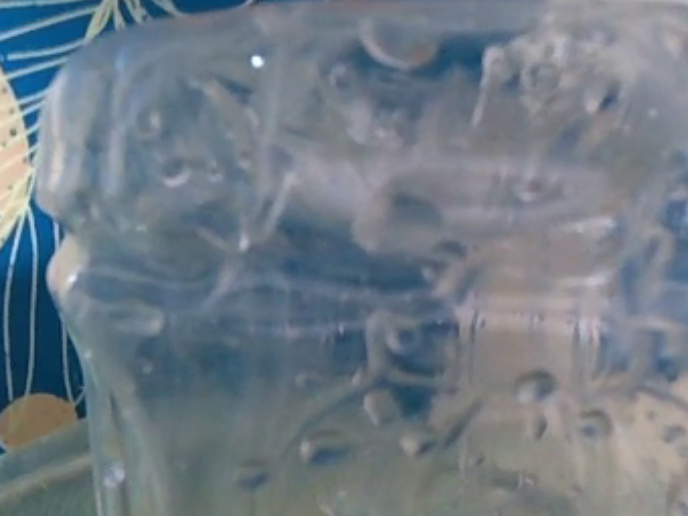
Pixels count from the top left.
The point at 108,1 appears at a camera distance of 12 in.
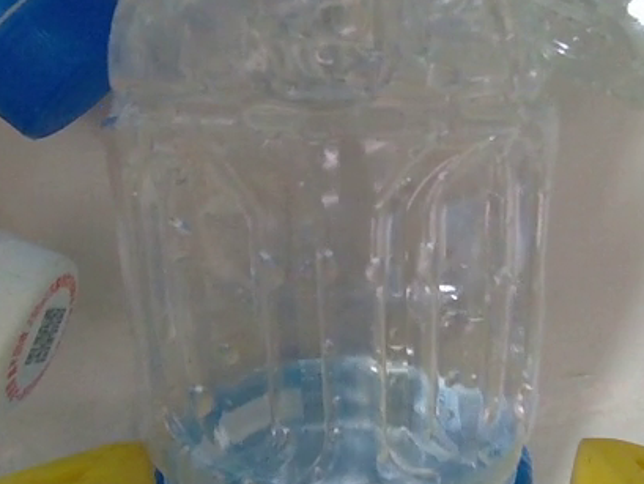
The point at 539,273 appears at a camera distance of 5 in.
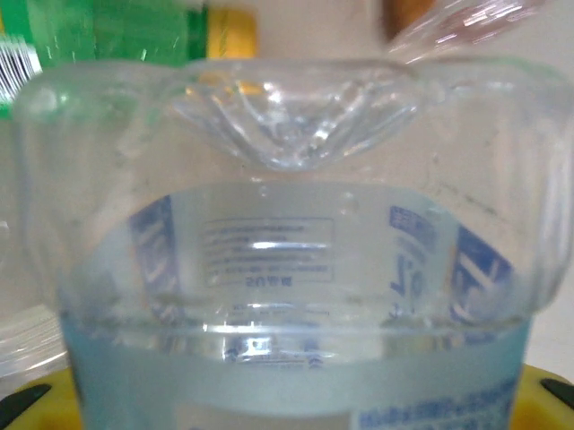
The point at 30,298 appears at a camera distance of 6 in.
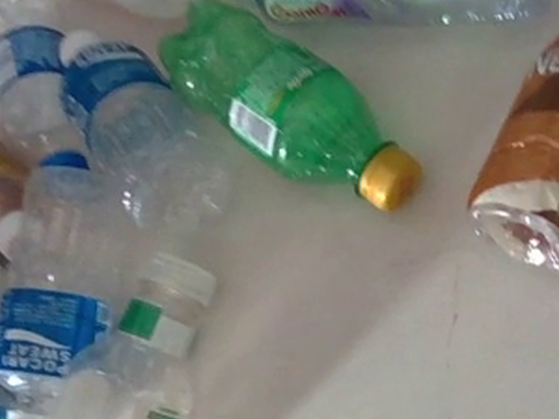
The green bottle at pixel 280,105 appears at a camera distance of 14 in.
